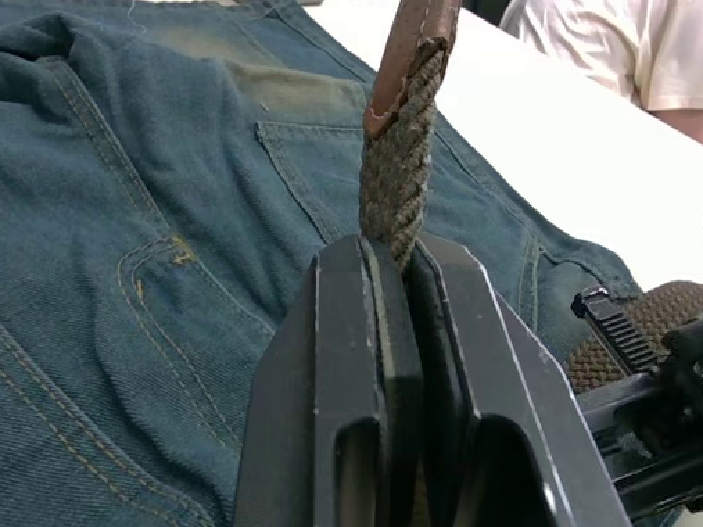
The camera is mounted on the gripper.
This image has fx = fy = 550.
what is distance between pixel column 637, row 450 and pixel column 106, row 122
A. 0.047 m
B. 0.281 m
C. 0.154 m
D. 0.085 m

B. 0.281 m

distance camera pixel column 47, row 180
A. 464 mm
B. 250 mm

B. 250 mm

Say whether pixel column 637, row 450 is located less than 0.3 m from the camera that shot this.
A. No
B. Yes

B. Yes

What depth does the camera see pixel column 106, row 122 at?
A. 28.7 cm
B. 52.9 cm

A. 28.7 cm

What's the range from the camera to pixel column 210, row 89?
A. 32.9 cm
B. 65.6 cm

A. 32.9 cm

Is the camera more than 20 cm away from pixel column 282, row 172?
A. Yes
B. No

A. Yes

